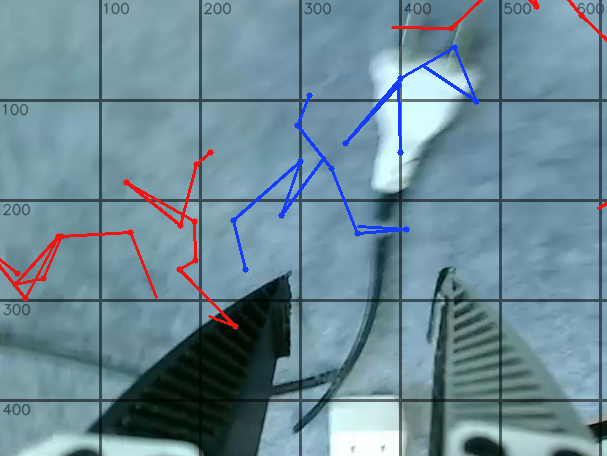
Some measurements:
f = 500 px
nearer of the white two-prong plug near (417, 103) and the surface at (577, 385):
white two-prong plug near (417, 103)
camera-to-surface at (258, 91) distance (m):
0.139
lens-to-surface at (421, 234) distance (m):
0.169
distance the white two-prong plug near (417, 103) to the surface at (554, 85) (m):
0.040
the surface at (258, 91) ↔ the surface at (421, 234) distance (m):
0.072
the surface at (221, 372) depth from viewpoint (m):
0.098
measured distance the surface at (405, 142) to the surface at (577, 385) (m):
0.147
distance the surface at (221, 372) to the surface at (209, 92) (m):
0.077
